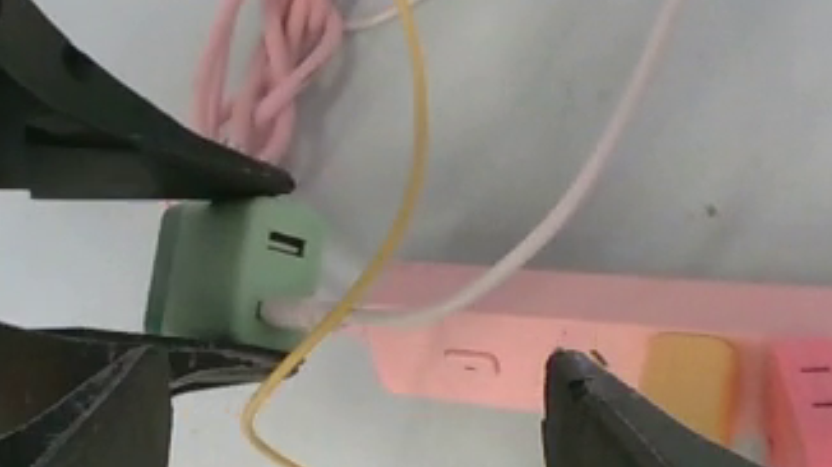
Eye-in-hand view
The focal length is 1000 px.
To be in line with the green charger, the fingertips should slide 30 millimeters left.
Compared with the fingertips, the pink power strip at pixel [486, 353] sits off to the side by 45 millimeters right.
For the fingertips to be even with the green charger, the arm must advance 75 millimeters.
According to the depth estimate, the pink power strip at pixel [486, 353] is 328 millimeters from the camera.
